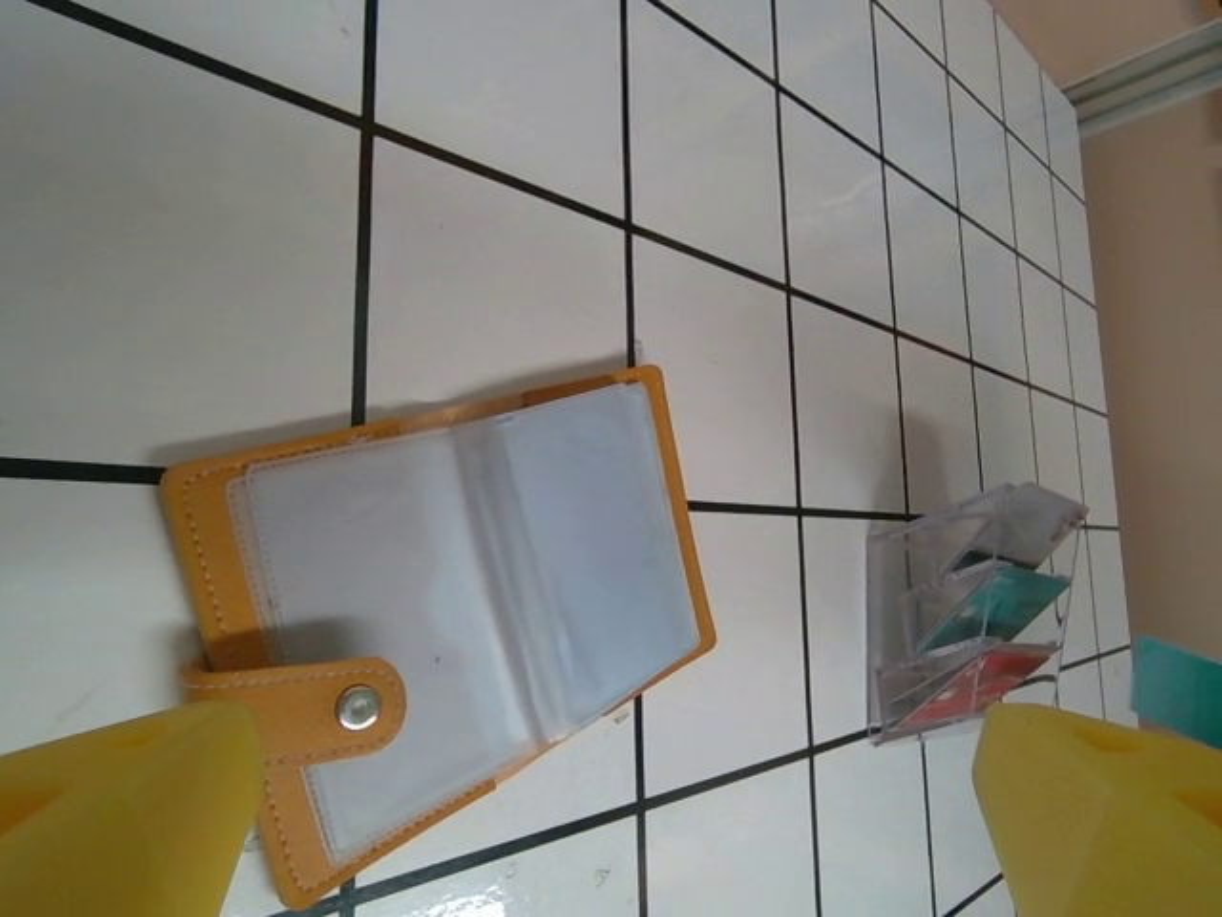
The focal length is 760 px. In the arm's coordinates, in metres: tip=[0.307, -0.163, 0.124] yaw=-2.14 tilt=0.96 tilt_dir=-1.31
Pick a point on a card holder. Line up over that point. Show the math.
Card holder: pixel (499, 549)
Where the gripper would land: (308, 682)
Offset right in the image ≈ 0.056 m
Offset up in the image ≈ 0.032 m
Image right, in the arm's axes = (cos(yaw), sin(yaw)) = (cos(-2.14), sin(-2.14)) = (-0.539, -0.842)
Image up, in the arm's axes = (-sin(yaw), cos(yaw)) = (0.842, -0.539)
Move = offset right × image right + offset up × image up = 0.056 × (-0.539, -0.842) + 0.032 × (0.842, -0.539) = (-0.003, -0.064) m
Target = tip + move = (0.307, -0.163) + (-0.003, -0.064) = (0.304, -0.227) m
Length of the move = √((-0.003)² + (-0.064)²) = 0.064 m
Already lined up (within 0.02 m)? 0.064 ≥ 0.02, so no
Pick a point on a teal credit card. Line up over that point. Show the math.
Teal credit card: pixel (999, 610)
Where the gripper would land: (308, 682)
Offset right in the image ≈ 0.291 m
Offset up in the image ≈ 0.014 m
Image right, in the arm's axes = (cos(yaw), sin(yaw)) = (cos(-2.14), sin(-2.14)) = (-0.539, -0.842)
Image up, in the arm's axes = (-sin(yaw), cos(yaw)) = (0.842, -0.539)
Move = offset right × image right + offset up × image up = 0.291 × (-0.539, -0.842) + 0.014 × (0.842, -0.539) = (-0.145, -0.253) m
Target = tip + move = (0.307, -0.163) + (-0.145, -0.253) = (0.162, -0.416) m
Length of the move = √((-0.145)² + (-0.253)²) = 0.292 m
Already lined up (within 0.02 m)? 0.292 ≥ 0.02, so no
